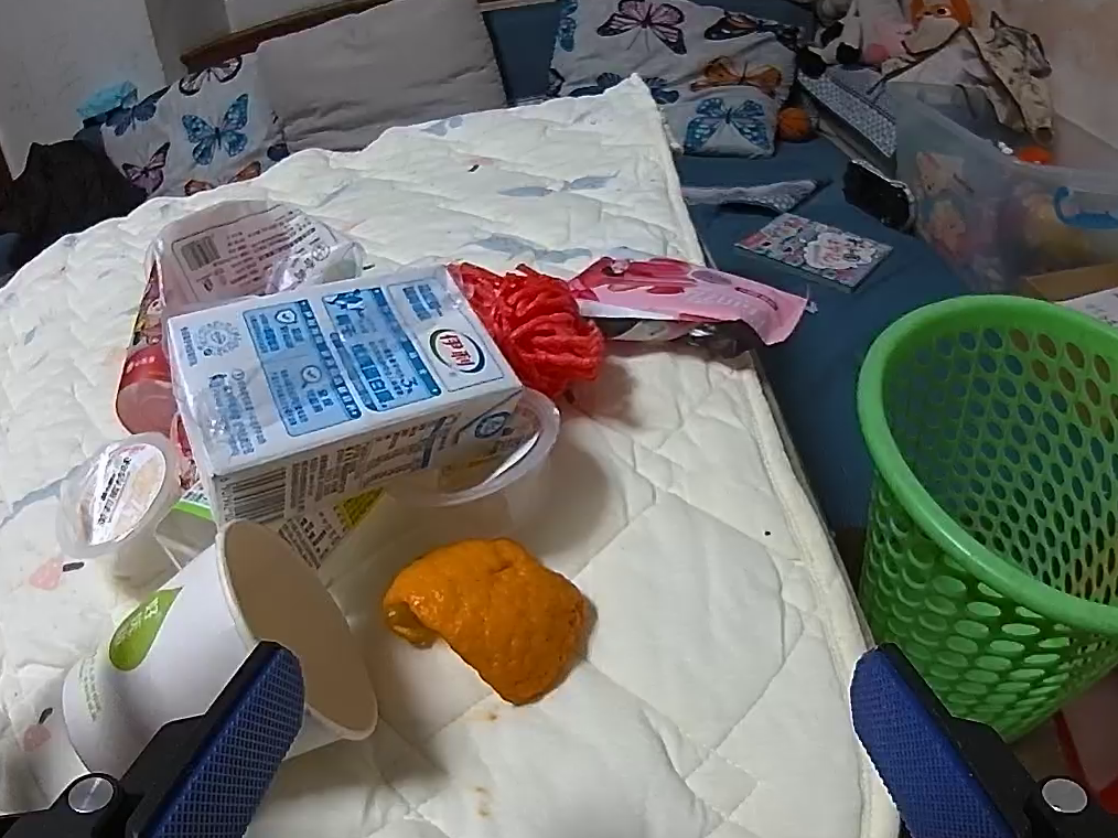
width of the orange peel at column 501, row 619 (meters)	0.062
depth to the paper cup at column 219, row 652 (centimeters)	14.5
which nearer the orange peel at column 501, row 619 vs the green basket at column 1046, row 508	orange peel
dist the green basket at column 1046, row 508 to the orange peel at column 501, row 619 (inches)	18.6
